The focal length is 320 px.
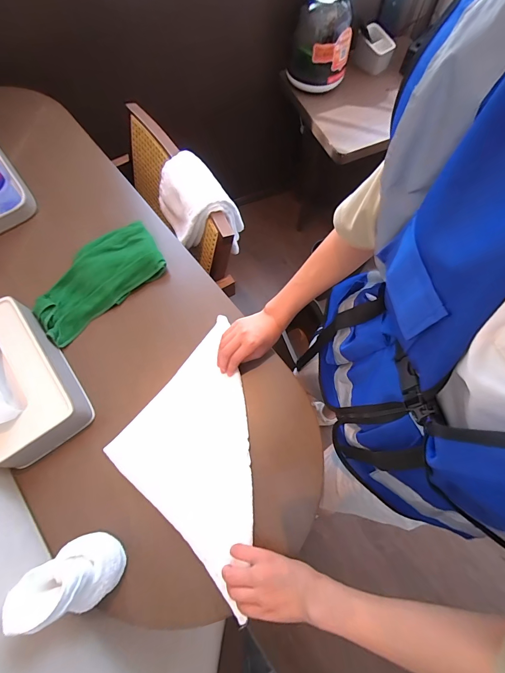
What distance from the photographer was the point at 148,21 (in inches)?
41.89

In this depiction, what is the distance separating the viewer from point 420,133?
208mm

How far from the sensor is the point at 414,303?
0.231m

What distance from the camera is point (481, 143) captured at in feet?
0.546

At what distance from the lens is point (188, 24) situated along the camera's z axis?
1089mm

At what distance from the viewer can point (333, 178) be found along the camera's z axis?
5.050ft

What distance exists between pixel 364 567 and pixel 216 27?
2.023 metres

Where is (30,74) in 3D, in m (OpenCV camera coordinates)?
(-0.776, -0.914, 1.127)

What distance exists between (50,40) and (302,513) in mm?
1513

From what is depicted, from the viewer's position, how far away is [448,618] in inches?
11.58

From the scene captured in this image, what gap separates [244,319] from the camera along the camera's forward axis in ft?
1.798

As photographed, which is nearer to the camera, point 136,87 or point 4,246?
point 4,246

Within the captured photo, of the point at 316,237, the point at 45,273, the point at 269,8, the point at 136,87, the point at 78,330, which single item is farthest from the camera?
the point at 316,237

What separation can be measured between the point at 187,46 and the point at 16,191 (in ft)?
3.104

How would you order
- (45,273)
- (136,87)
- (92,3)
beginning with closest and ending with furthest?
1. (45,273)
2. (92,3)
3. (136,87)

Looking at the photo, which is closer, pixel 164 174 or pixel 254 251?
pixel 164 174

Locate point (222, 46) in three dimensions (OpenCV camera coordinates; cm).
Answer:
(-11.0, -108.0, 120.2)

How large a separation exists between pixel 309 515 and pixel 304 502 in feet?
0.061

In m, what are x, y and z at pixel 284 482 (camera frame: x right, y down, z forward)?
(0.052, 0.234, 0.517)

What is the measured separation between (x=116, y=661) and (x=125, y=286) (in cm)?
58.0

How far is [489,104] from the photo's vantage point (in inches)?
6.25

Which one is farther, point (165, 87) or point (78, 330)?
point (165, 87)

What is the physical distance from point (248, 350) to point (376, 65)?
51.04 inches
